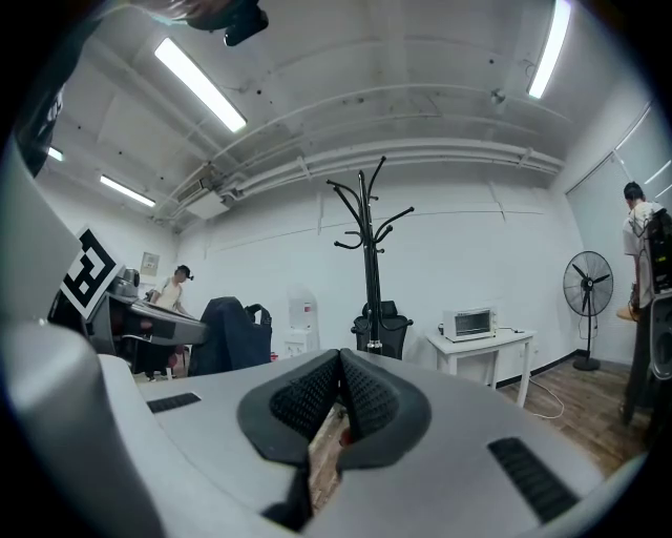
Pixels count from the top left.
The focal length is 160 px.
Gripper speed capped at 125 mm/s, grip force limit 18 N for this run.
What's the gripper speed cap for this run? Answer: 125 mm/s
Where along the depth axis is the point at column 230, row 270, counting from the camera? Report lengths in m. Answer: That's 2.53 m.
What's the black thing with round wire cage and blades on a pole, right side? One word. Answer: Fan
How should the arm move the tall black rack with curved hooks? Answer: Grip the central pole, keep it upright, move slowly
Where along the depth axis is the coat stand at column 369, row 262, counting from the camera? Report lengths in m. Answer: About 0.63 m from the camera.
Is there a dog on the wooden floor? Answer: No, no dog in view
